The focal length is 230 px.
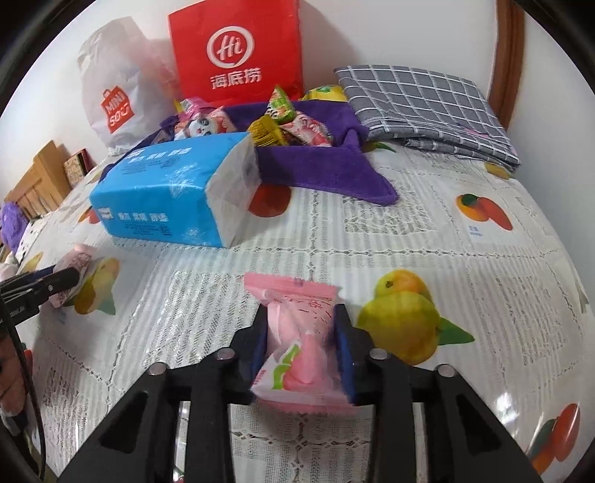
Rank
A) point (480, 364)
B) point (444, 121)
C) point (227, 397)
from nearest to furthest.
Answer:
point (227, 397), point (480, 364), point (444, 121)

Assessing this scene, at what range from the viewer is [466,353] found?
0.333ft

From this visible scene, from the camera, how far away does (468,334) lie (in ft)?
0.357

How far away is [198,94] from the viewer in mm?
326

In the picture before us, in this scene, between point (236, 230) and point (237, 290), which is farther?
point (236, 230)

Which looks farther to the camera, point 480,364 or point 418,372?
point 480,364

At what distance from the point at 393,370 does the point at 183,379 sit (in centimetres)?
7.3

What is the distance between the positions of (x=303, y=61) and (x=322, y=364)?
51.2cm

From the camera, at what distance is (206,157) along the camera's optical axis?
0.142 meters

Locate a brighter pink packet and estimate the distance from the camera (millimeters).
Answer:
(294,294), 113 millimeters

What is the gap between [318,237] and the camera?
0.167m

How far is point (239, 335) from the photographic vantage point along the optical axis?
0.088 meters

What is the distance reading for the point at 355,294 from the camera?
5.32 inches

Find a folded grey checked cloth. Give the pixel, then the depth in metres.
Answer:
(420,104), 0.302 metres

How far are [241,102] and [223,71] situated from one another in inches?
2.85

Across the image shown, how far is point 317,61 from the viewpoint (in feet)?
1.147

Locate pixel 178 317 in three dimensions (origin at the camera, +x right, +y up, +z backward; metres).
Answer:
(-0.079, -0.042, -0.127)

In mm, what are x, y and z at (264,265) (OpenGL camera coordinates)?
(-25, -9, -153)

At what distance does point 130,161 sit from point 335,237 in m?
0.205
